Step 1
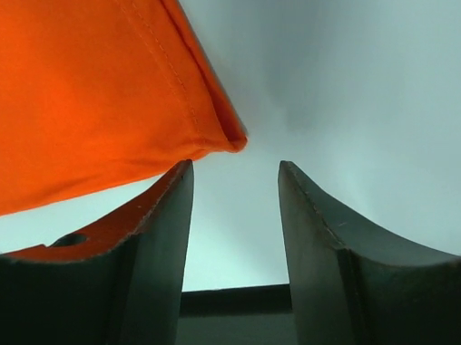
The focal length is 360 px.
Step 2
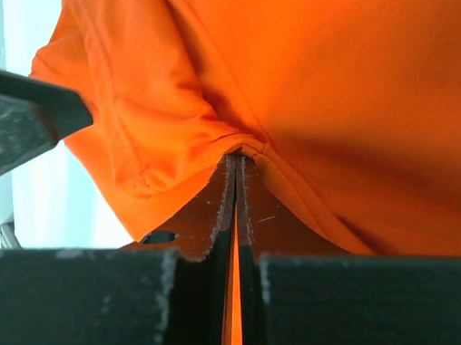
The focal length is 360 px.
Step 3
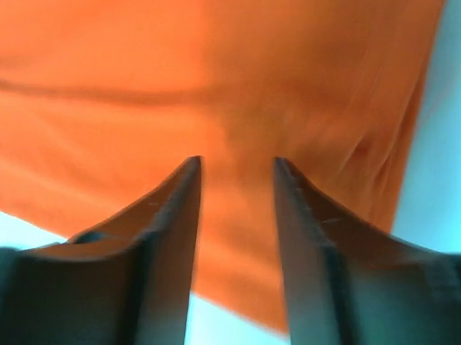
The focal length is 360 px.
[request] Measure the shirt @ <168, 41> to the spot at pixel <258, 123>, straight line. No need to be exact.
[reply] Around 0.07 m.
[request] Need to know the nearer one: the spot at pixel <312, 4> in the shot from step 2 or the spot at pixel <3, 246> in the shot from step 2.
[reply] Closer: the spot at pixel <312, 4> in the shot from step 2
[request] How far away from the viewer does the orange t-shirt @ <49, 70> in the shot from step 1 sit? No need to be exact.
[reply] 0.19 m from the camera.
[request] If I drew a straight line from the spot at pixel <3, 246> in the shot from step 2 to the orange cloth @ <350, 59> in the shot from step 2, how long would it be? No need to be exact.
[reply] Approximately 0.57 m.
